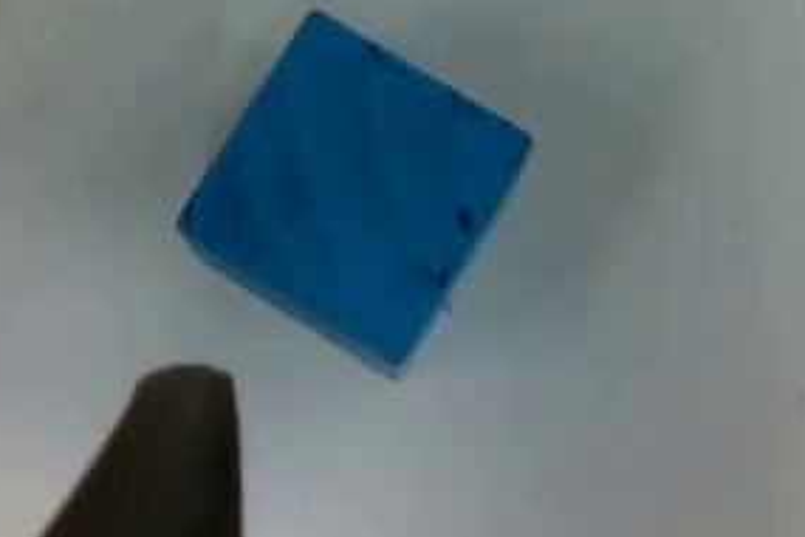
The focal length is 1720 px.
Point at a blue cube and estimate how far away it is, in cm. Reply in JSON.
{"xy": [357, 187], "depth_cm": 31.8}
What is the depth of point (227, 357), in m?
0.357
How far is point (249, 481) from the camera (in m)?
0.351
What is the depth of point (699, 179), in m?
0.363
